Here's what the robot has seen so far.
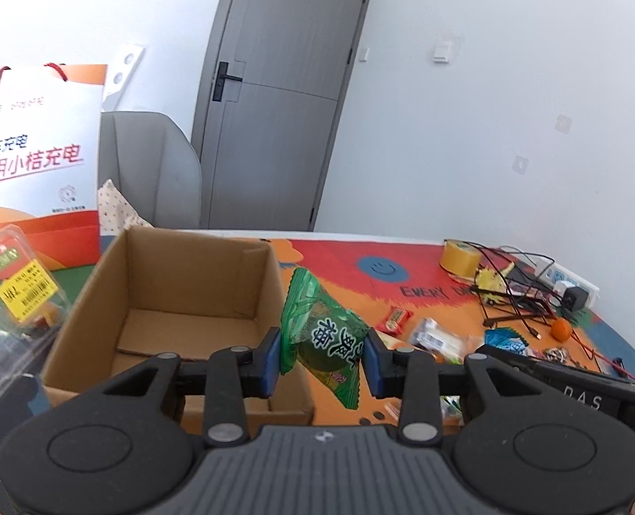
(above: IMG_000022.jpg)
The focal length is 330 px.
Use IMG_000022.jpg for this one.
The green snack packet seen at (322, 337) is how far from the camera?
132 mm

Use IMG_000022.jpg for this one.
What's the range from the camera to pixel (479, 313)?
496 mm

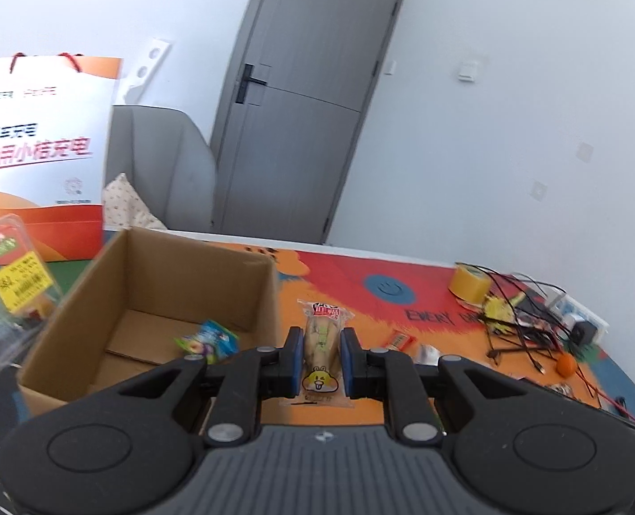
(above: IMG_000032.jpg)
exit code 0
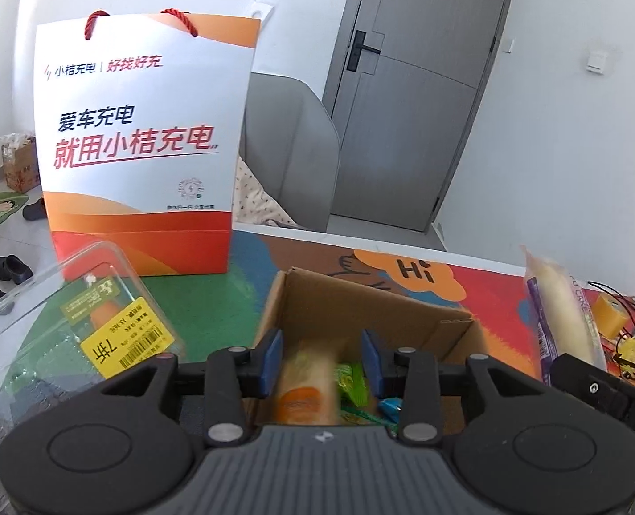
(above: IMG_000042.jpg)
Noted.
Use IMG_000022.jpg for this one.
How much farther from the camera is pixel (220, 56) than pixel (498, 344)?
1331 mm

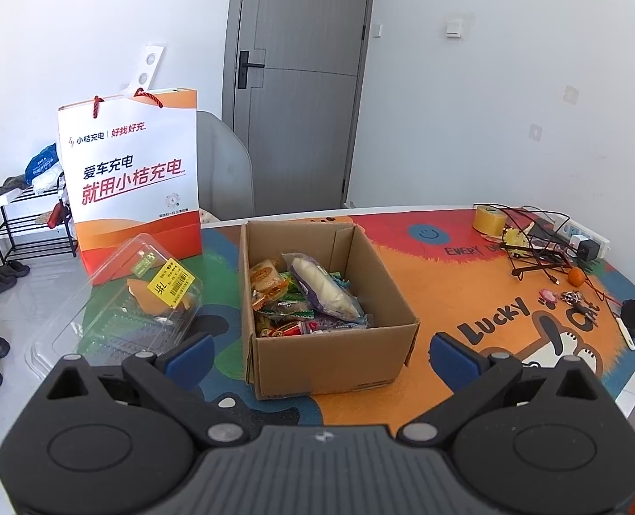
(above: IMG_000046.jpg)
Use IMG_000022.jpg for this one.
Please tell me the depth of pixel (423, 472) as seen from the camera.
47 mm

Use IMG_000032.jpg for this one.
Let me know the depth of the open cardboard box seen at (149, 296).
309 mm

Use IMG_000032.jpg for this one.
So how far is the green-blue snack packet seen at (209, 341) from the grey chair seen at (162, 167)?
733 mm

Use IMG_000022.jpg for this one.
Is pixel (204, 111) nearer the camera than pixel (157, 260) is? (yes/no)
no

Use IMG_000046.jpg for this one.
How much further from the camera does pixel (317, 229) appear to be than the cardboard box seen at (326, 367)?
150 mm

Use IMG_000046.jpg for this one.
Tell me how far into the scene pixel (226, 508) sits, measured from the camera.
39 mm

